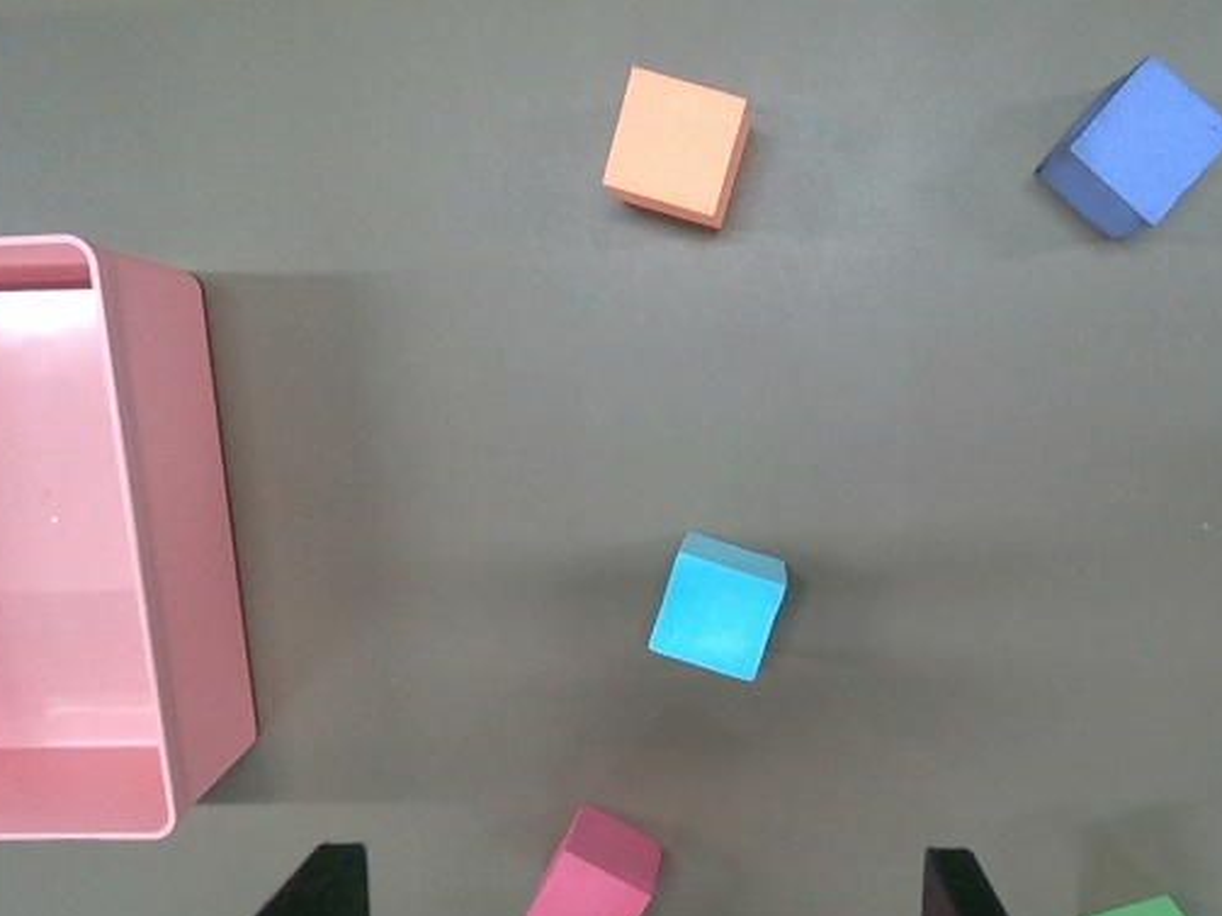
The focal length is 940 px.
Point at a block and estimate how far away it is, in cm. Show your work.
Pixel: (1147, 137)
Edges: (1088, 108), (1184, 194)
Size in the image = √((1184 - 1088)² + (194 - 108)²) = 129 px
Physical size ≈ 6.4 cm
Depth = focal length · physical size / size in the image = 940 · 6.4 / 129 = 46.6 cm
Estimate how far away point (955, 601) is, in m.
0.565
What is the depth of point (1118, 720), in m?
0.570
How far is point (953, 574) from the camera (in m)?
0.562
